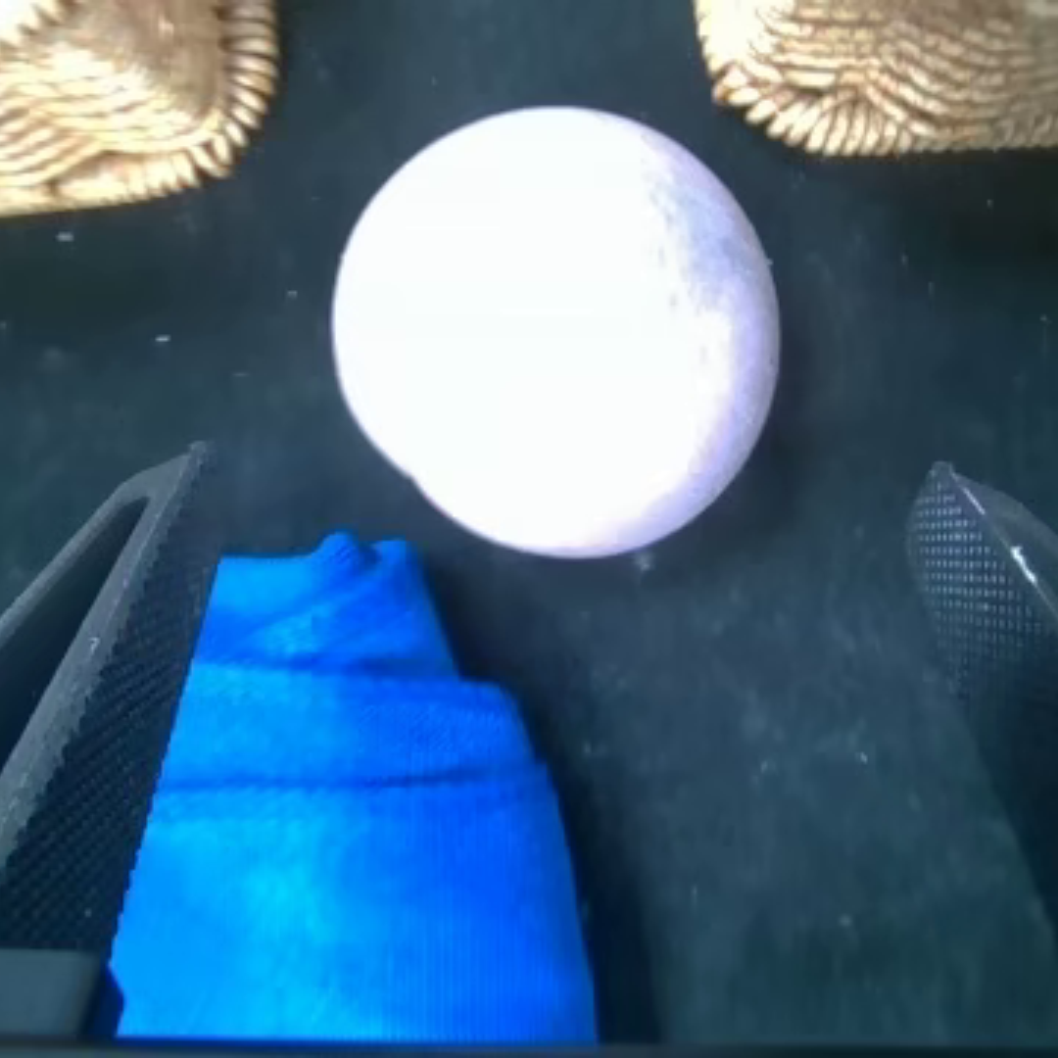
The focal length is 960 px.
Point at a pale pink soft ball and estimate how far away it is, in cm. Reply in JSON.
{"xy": [553, 321], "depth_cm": 13.0}
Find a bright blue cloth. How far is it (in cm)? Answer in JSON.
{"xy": [354, 912], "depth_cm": 14.7}
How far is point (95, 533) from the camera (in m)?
0.107
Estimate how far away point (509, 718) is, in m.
0.161
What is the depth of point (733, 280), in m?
0.134
